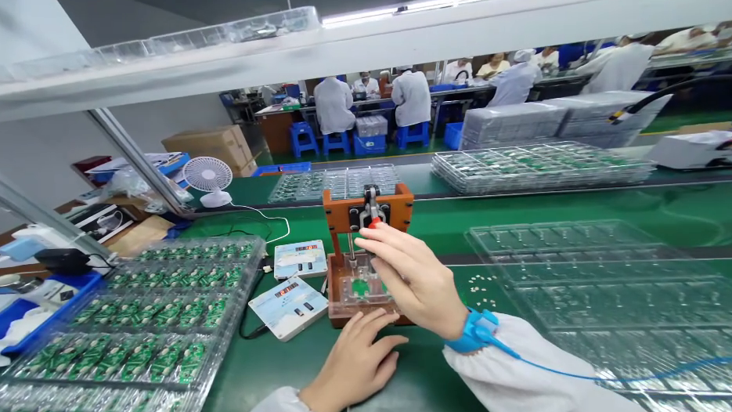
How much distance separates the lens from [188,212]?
0.844m

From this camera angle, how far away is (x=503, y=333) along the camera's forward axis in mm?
238

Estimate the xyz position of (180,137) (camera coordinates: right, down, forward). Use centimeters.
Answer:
(-148.1, -73.1, 183.7)

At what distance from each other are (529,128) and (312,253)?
2273mm

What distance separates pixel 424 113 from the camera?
11.382 ft

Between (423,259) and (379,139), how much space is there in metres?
3.803

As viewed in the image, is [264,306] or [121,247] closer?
[264,306]

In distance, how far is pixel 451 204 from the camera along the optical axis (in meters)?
1.003

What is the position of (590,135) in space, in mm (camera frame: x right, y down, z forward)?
(1589, -656, 2174)

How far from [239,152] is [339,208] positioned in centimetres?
213.8

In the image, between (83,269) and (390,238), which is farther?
(83,269)

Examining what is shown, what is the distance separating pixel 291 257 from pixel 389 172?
0.695 m

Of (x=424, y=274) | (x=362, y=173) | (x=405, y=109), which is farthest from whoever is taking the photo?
(x=405, y=109)

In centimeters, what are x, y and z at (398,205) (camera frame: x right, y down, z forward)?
(4.2, 0.1, 35.5)

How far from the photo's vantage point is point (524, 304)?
1.504 feet

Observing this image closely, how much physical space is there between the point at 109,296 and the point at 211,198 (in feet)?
1.786

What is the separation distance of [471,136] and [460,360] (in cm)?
232.2

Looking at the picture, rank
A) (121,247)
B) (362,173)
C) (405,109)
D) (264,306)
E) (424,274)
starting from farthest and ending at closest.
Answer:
(405,109) > (362,173) > (121,247) > (264,306) > (424,274)

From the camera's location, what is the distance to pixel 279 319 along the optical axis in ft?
1.264

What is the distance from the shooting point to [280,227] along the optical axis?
717 millimetres

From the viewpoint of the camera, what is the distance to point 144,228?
2.424ft

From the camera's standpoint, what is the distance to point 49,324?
0.350 metres
